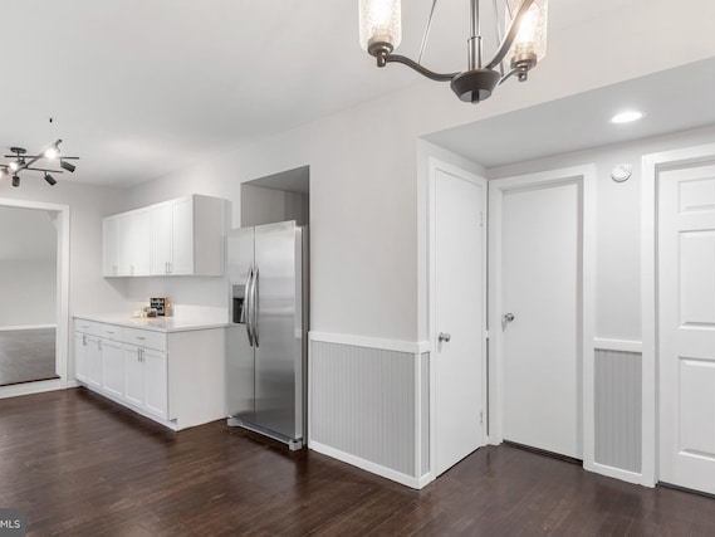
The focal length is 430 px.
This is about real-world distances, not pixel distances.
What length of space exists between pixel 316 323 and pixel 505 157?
6.44 feet

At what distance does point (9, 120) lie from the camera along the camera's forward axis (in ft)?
11.1

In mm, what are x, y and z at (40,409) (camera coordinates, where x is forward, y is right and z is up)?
(4494, -3371, -1497)

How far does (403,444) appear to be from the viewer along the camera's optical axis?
290 cm

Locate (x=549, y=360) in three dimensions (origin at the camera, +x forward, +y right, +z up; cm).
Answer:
(340, 147, -70)

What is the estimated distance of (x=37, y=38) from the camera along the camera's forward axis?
225 cm

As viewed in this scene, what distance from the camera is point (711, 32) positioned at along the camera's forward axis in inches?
75.4

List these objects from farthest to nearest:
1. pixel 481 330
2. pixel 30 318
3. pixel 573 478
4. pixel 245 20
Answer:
1. pixel 30 318
2. pixel 481 330
3. pixel 573 478
4. pixel 245 20

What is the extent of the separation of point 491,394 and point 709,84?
98.2 inches

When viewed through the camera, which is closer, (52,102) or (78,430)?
(52,102)

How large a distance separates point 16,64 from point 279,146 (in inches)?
74.7

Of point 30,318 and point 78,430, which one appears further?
point 30,318

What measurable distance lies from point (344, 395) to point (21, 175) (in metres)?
4.78

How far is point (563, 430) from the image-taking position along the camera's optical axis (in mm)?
3332

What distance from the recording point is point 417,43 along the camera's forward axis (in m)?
2.38

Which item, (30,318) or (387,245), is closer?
(387,245)

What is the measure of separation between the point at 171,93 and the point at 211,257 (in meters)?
1.82

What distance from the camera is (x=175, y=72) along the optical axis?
268 centimetres

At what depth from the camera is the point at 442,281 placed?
3.11 meters

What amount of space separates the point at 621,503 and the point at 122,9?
3.85 metres

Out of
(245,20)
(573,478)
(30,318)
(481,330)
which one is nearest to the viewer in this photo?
(245,20)

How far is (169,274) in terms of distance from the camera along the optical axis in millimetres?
4587

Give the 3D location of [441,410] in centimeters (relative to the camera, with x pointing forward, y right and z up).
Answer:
(306, 58, -99)
